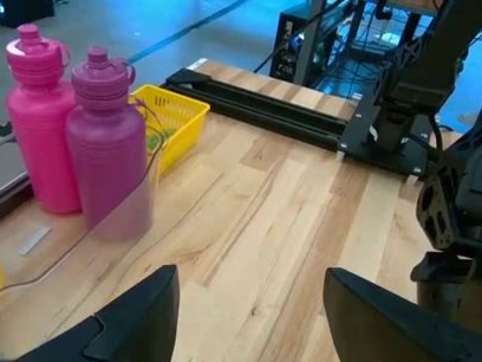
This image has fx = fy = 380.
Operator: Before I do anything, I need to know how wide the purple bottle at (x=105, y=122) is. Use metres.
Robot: 0.068 metres
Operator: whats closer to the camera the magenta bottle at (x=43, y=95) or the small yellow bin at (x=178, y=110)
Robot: the magenta bottle
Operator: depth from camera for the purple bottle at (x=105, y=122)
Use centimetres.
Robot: 33.4 centimetres
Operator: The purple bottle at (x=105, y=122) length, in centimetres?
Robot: 19.0 centimetres
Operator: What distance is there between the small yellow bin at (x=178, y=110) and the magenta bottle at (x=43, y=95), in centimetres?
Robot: 25.4 centimetres
